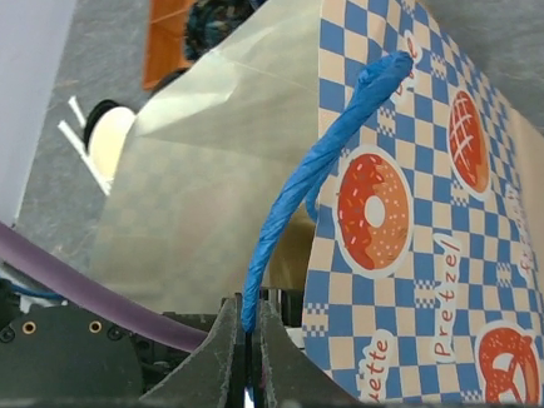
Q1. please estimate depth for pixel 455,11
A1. 47.1 centimeters

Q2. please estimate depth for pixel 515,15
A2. 44.0 centimeters

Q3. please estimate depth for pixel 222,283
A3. 25.9 centimeters

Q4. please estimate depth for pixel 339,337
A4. 16.7 centimeters

